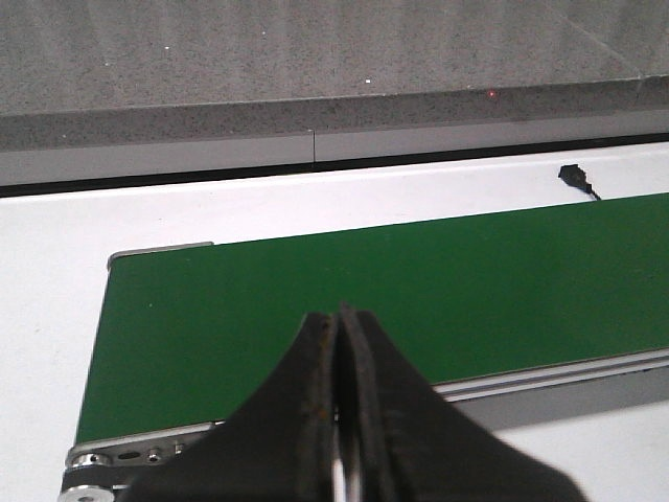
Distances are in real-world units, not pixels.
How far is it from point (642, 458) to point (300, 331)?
13.84 inches

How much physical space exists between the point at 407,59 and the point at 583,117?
22.4cm

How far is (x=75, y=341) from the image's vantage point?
419 mm

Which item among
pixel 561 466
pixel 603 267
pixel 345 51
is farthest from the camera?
pixel 345 51

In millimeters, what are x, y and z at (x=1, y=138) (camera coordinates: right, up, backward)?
(-337, 90, -521)

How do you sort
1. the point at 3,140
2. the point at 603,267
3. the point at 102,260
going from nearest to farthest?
the point at 603,267, the point at 102,260, the point at 3,140

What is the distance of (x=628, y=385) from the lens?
0.391m

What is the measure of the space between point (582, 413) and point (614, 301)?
0.085 metres

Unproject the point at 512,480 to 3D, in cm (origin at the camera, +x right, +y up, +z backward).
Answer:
(2.0, -2.9, -5.9)

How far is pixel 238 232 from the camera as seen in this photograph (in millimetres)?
523

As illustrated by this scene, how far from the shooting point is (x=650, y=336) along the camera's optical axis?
0.345 m

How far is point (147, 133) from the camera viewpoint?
540 millimetres

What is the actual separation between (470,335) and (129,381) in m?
0.221

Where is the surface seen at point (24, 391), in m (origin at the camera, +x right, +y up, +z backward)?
(-0.232, -0.122, -0.385)

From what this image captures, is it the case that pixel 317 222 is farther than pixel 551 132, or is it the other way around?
pixel 551 132

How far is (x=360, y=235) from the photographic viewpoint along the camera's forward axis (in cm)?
41.8

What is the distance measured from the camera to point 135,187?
0.578m

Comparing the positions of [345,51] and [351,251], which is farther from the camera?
[345,51]

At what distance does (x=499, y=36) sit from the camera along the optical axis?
0.660 metres

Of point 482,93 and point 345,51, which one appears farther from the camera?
point 345,51

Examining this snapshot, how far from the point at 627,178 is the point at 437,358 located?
406mm

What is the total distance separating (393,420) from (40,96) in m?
0.577

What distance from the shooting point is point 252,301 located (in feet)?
1.201
